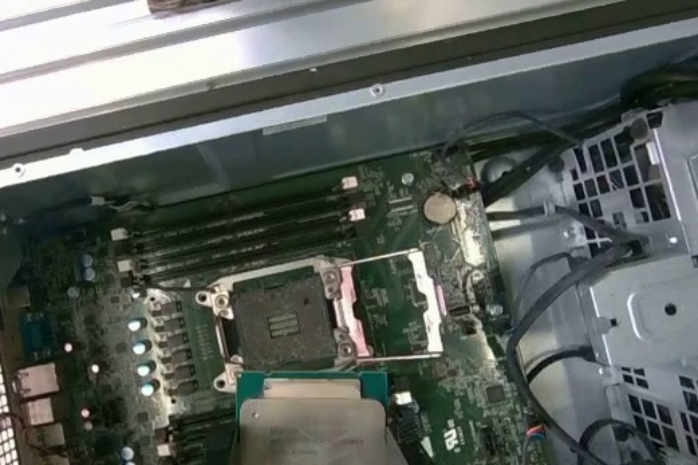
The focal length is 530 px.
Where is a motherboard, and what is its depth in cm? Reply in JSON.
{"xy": [354, 268], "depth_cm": 34.1}
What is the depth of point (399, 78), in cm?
19.9
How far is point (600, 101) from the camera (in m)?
0.325
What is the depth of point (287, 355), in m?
0.335
